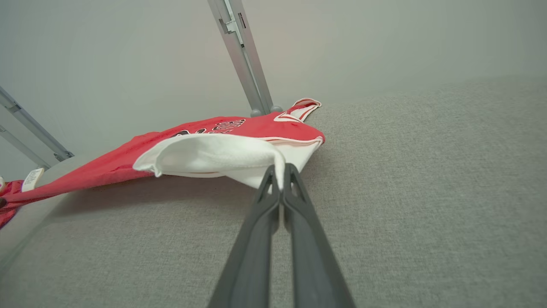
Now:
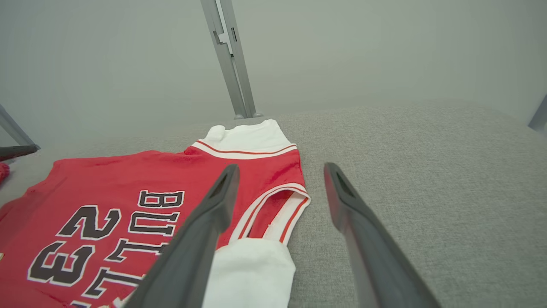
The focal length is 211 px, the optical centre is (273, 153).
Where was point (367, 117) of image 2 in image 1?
[407, 110]
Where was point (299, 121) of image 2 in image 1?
[319, 119]
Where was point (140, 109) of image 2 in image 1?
[156, 111]
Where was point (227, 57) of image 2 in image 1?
[237, 47]
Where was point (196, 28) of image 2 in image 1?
[201, 19]
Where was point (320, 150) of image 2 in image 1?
[346, 160]
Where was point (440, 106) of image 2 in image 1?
[508, 89]
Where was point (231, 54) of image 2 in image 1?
[242, 44]
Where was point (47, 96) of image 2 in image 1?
[70, 105]
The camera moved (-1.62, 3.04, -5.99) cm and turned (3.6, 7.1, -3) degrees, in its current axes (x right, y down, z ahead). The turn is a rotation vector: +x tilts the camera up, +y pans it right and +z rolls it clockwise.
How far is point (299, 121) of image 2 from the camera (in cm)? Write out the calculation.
Match in image 1: (319, 119)
Lens distortion: small
Without the rotation = (319, 119) rotated by (-3.6, -7.1, 3) degrees = (293, 135)
Shift in y = 135 − 121 = 14 px
Pixels from centre = 135 − 153 = -18 px
Depth = (focal length × move down − pixels from centre × move ahead) ÷ shift = (211 × 3.04 − (-18) × (-5.99)) ÷ 14 = (641.44 − 107.82) ÷ 14 = 533.62 ÷ 14 = 38.1 cm
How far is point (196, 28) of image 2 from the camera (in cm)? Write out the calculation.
Match in image 1: (201, 19)
Lens distortion: small
Without the rotation = (201, 19) rotated by (-3.6, -7.1, 3) degrees = (181, 27)
Shift in x = 181 − 196 = -15 px
Pixels from centre = 181 − 273 = -92 px
Depth = (focal length × move right − pixels from centre × move ahead) ÷ shift = (211 × (-1.62) − (-92) × (-5.99)) ÷ (-15) = (-341.82 − 551.08) ÷ (-15) = -892.9 ÷ (-15) = 59.5 cm
